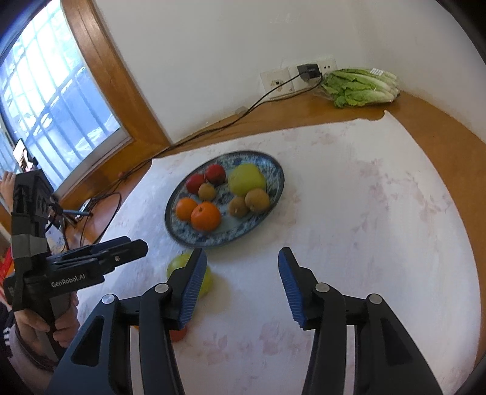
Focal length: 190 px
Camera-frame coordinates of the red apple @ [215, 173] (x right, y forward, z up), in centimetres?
-3.9, 26.7, 4.5
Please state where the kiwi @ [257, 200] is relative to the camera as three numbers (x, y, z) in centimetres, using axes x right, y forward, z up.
1.6, 19.9, 0.4
